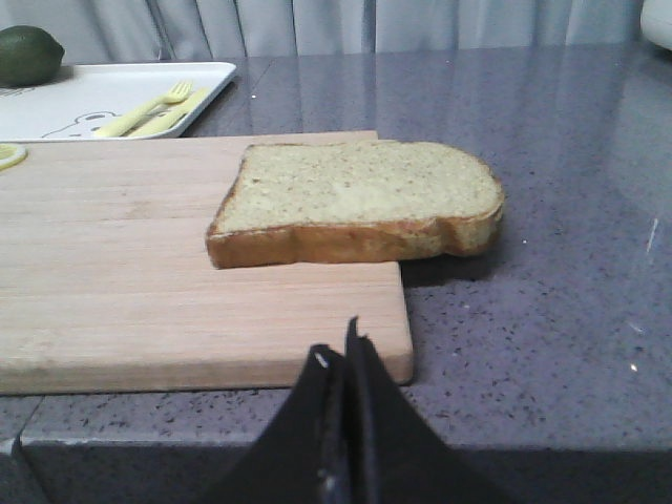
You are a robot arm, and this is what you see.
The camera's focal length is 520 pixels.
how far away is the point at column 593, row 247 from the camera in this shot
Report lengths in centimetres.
around 27.3 centimetres

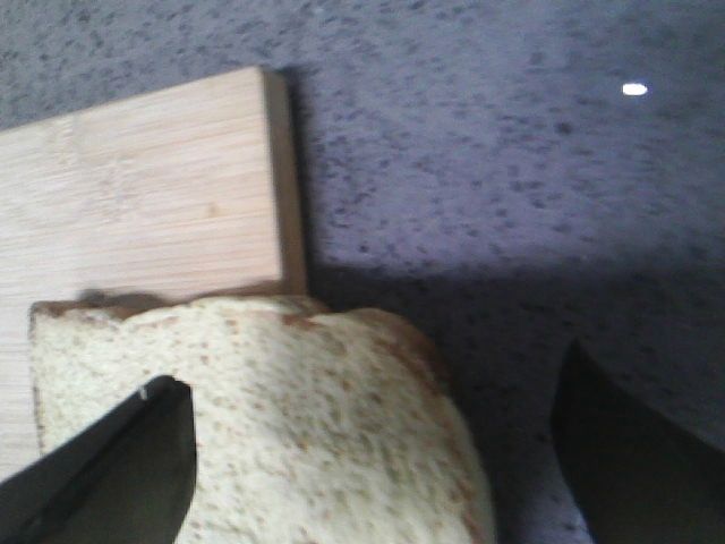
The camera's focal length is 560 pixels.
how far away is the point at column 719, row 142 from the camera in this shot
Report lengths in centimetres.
around 14.4 centimetres

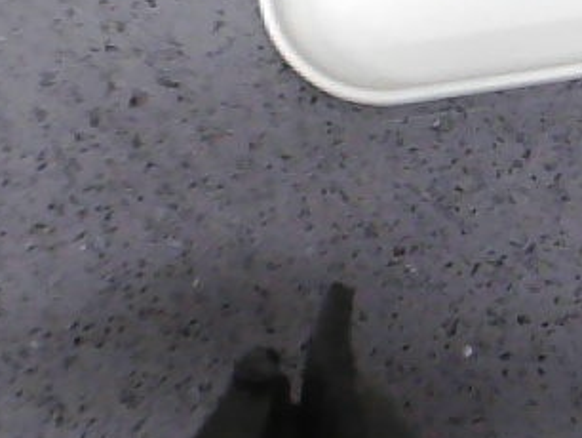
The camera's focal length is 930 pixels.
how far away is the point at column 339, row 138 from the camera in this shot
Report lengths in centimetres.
around 26.5 centimetres

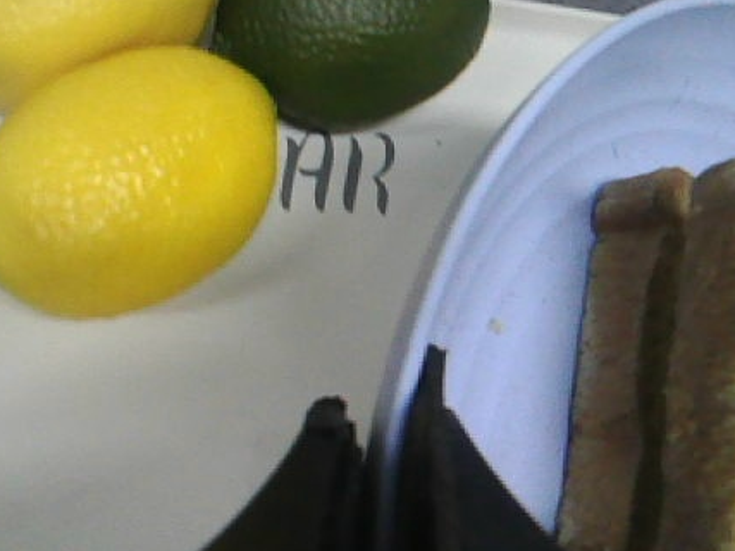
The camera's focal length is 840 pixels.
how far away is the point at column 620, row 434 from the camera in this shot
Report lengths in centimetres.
around 17.5 centimetres

